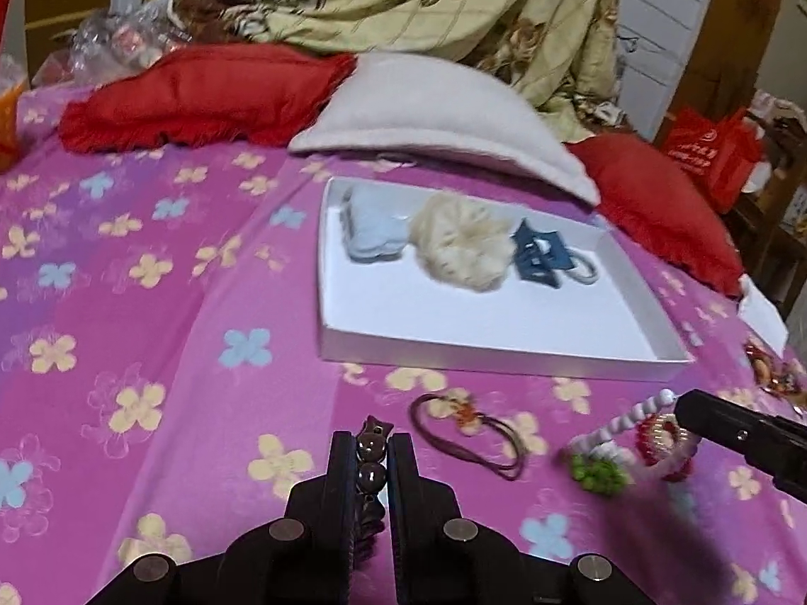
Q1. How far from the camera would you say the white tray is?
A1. 33.7 centimeters.

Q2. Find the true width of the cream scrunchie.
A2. 9.7 centimeters.

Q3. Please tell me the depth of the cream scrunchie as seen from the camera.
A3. 37.1 centimeters.

